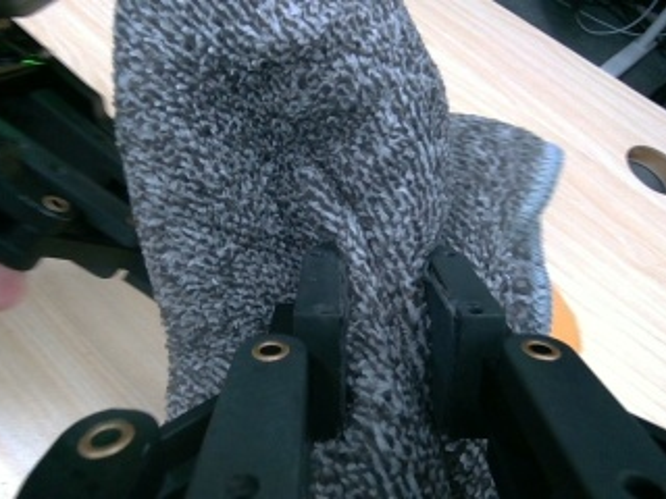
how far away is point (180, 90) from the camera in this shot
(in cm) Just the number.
9.3
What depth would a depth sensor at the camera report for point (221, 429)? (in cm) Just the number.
5.6
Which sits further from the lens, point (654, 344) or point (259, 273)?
point (654, 344)
